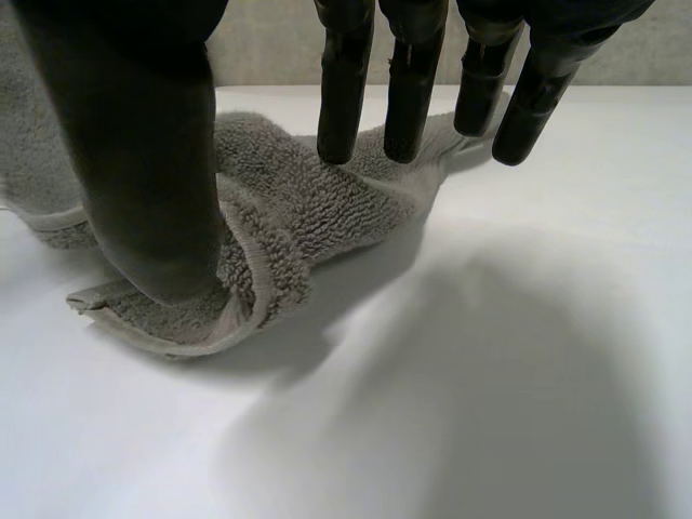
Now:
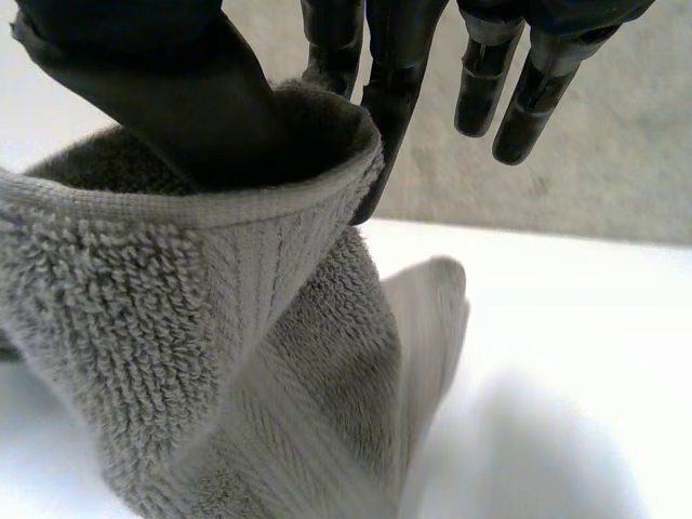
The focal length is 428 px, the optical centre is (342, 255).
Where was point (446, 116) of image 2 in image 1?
out of view
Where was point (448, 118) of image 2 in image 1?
out of view
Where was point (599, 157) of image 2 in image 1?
out of view
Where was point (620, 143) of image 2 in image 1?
out of view
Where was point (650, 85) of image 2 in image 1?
out of view
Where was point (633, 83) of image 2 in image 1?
out of view
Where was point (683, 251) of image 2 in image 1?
out of view
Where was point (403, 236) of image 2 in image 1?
[446, 95]
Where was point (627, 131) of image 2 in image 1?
out of view
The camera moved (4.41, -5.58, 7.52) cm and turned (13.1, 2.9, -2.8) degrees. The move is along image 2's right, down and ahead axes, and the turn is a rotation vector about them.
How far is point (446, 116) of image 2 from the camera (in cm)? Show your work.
Match in image 1: out of view, so can't triangulate
Depth by eye ~ 65.9 cm
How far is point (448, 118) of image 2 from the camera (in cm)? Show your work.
Match in image 1: out of view, so can't triangulate
Depth by eye ~ 65.8 cm
